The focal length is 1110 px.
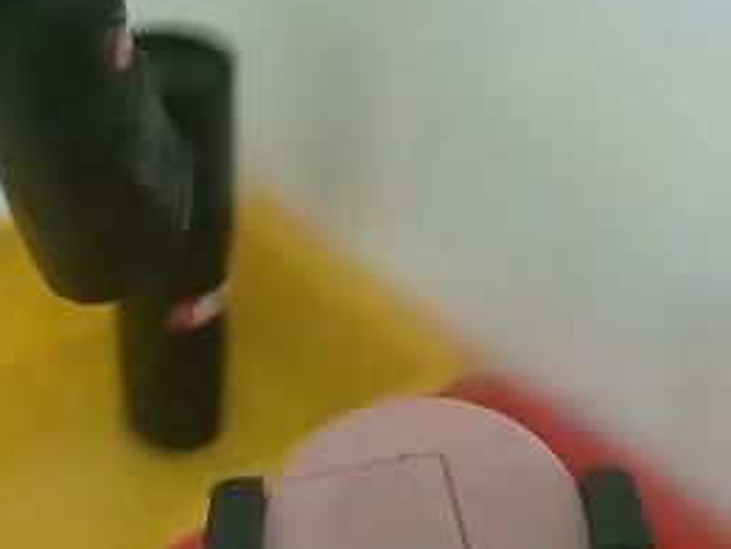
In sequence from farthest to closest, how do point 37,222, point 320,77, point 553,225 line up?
point 320,77 > point 553,225 > point 37,222

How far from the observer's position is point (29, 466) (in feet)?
1.377

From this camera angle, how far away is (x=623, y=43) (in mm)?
324

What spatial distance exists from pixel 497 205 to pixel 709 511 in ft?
0.408

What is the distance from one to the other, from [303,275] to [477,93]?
4.22 inches

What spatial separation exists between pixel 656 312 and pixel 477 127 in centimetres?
8.7

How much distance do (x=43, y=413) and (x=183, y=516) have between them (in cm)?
13.4

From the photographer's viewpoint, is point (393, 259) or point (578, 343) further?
point (393, 259)

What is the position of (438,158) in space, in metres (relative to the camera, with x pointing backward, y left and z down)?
(-0.397, -0.026, -0.042)

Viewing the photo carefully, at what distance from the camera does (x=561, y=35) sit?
33.9 cm

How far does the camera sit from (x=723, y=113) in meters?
0.308

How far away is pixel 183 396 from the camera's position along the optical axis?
0.416m

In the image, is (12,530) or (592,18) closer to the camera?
(592,18)

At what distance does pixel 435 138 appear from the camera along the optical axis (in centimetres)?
39.4

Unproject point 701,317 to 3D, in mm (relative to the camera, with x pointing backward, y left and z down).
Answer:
(-339, -104, 13)

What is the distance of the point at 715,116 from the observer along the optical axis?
1.020 ft

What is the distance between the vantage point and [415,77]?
391 millimetres

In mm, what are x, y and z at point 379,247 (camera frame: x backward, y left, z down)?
(-438, -6, -11)

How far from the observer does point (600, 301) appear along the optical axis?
1.202 ft

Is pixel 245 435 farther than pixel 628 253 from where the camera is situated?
Yes

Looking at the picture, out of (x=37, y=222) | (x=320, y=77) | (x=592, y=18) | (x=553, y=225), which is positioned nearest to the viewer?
(x=37, y=222)

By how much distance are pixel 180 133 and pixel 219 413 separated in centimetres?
13.3

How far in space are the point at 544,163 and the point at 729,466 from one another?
4.49 inches
